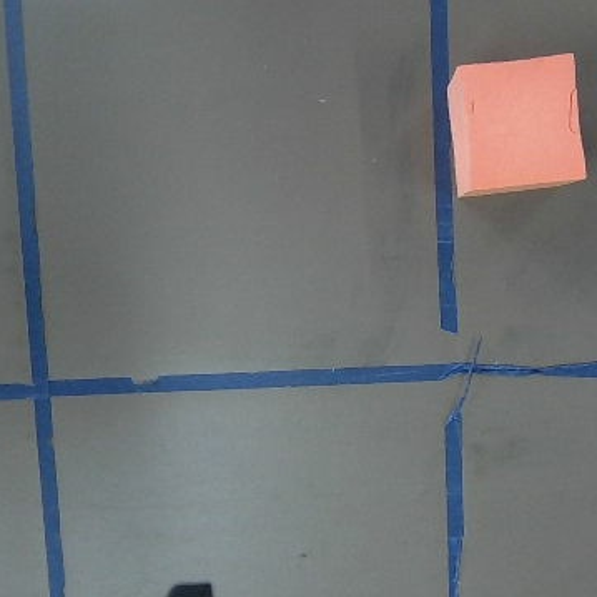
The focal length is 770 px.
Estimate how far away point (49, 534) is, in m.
0.469
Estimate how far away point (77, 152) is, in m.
0.444
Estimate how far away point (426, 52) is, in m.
0.439
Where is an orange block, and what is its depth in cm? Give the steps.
Location: (514, 110)
Endpoints: (509, 63), (522, 188)
Span in the image = sqrt((522 - 509)^2 + (188 - 63)^2) = 126 px
Real span ≈ 6.4 cm
Distance = focal length * real span / span in the image = 770 * 6.4 / 126 = 39.1 cm
